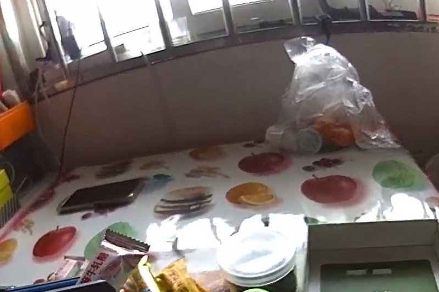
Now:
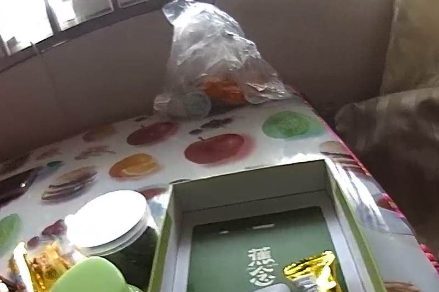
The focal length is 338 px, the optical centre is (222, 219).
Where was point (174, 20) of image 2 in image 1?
[295, 57]
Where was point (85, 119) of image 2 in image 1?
[190, 135]
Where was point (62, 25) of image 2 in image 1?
[174, 41]
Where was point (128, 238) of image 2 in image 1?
[279, 274]
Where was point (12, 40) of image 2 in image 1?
[121, 47]
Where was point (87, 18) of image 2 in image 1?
[201, 37]
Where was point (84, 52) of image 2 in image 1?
[196, 71]
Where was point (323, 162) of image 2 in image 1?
[436, 221]
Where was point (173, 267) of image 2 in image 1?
out of view
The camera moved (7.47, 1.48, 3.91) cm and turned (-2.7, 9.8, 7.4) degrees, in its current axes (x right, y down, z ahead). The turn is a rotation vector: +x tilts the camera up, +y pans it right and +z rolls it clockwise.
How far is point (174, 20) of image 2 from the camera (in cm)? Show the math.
Same point in image 1: (295, 57)
Lens distortion: too large to triangulate
Estimated depth ≈ 47.4 cm
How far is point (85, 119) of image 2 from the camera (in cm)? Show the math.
Same point in image 1: (190, 135)
Lens distortion: too large to triangulate
Estimated depth ≈ 66.2 cm
